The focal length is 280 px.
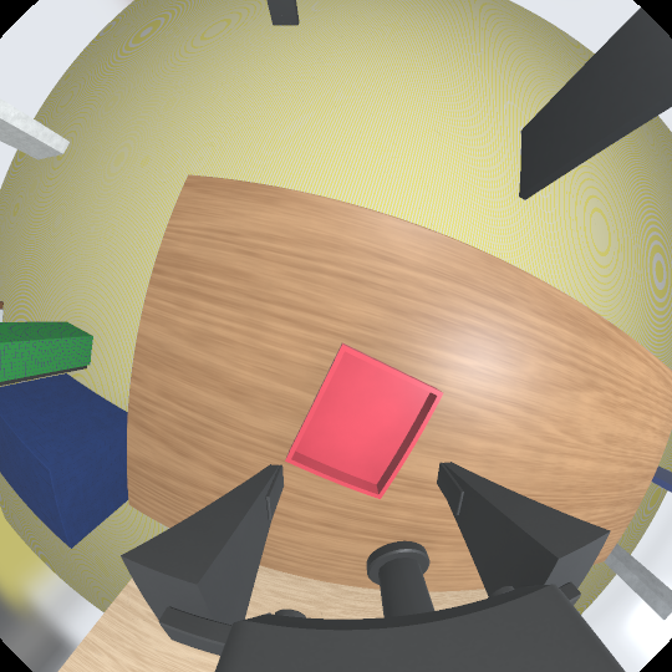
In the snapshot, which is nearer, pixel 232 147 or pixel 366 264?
pixel 366 264

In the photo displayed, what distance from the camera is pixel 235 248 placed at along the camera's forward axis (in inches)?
11.48

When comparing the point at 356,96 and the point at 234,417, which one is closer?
the point at 234,417

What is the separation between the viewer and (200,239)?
0.292 m

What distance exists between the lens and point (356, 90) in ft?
3.831

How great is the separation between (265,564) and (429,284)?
0.446 meters

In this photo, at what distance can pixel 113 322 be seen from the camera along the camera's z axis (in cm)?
124.4

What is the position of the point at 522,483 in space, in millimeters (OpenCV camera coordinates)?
(266, 210, 299)

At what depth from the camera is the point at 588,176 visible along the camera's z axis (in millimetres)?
1156

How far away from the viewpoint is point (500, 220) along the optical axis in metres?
1.192

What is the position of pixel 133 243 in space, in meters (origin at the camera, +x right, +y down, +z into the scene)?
(-1.129, -0.521, 1.223)

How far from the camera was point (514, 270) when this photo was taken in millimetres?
288

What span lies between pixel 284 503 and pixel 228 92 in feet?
6.591

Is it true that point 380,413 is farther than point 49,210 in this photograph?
No

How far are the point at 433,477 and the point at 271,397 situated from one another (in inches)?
8.57

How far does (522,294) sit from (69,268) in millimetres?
2268

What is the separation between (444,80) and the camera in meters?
1.151
